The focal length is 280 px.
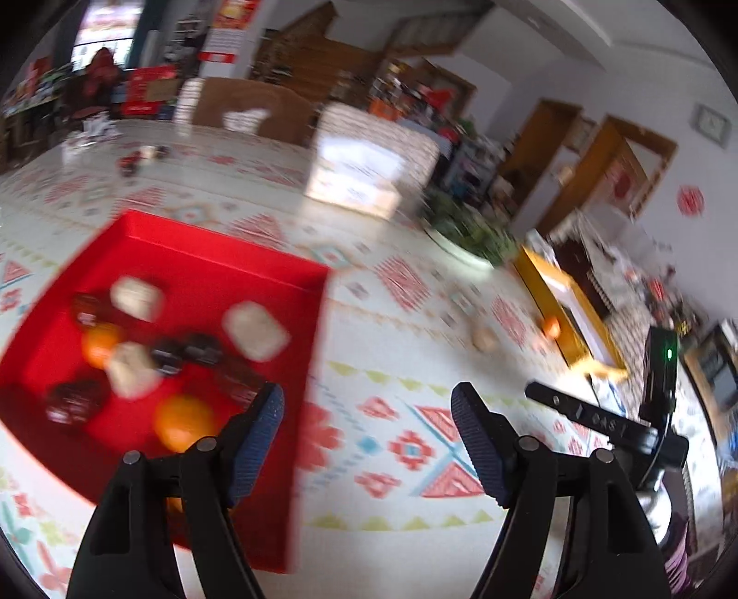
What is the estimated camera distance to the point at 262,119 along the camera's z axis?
0.695 meters

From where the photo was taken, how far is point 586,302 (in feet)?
1.875

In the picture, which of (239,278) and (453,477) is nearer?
(453,477)

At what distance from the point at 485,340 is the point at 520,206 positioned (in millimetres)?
3390

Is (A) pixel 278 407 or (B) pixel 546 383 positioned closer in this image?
(A) pixel 278 407

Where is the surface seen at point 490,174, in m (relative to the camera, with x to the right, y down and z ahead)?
(1.739, -1.942, 3.457)

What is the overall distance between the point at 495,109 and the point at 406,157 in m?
4.476

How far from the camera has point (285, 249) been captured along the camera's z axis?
306 millimetres

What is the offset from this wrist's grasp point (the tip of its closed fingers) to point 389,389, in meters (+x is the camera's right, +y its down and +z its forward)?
(0.018, 0.031, 0.100)

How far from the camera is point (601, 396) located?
1.148 feet

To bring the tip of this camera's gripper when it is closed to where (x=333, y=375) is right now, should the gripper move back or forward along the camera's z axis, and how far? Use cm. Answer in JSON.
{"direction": "forward", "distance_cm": 9.0}

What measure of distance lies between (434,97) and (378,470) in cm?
335.4

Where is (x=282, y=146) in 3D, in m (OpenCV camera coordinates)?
(-0.203, -0.385, 0.565)

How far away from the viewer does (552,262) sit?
65.4cm

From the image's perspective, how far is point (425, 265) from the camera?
40.4cm

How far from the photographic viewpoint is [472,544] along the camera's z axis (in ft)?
0.494

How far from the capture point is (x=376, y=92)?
2.175 metres

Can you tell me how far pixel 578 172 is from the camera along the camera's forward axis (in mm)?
2004

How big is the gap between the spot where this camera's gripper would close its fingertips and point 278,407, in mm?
45

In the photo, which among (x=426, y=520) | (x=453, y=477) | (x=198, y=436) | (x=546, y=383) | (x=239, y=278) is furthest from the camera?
(x=546, y=383)

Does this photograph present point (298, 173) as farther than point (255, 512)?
Yes

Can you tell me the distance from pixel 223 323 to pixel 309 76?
3.987m

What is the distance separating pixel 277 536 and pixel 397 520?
8.1 cm

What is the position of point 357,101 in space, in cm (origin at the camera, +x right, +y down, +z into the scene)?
(-10.6, -207.4, 225.6)

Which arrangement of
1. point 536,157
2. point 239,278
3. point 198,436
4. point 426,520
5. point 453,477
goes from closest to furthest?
point 198,436, point 426,520, point 453,477, point 239,278, point 536,157

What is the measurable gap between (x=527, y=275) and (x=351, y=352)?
1.551 feet

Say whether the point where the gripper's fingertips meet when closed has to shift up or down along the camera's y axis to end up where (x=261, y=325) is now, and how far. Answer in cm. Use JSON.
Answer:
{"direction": "up", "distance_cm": 2.5}
